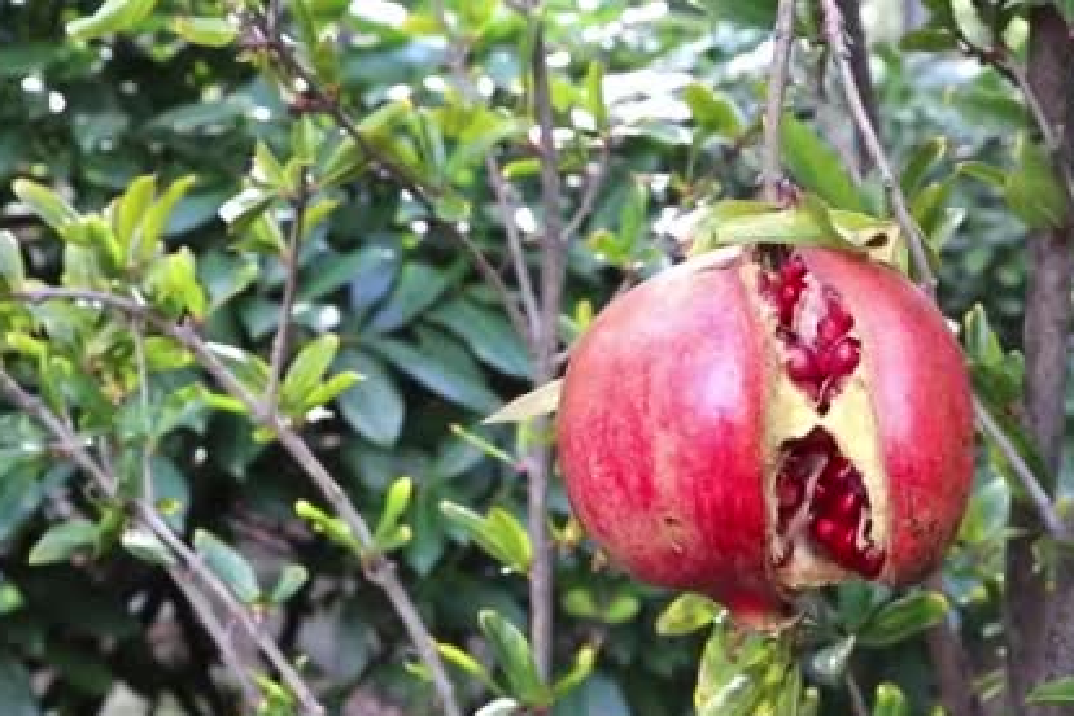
Which of the tree branch at (385, 162) or the ripe pomegranate at (766, 429) is the shorter distance from the camera?

The ripe pomegranate

How far away does the thin twig at (188, 566) sit from the point where this was shot (millimetres)?

722 mm

I'd like the distance from the camera to pixel (730, 380). Use millimetres.

466 mm

Can you tell me which is farther away, pixel (655, 377) or pixel (1000, 369)?

Pixel (1000, 369)

what is distance of pixel (704, 530) to the camera
Use millimetres.

471 mm

Work out how far the ripe pomegranate at (766, 429) is from the thin twig at (188, 566). Use millimetres.

294 mm

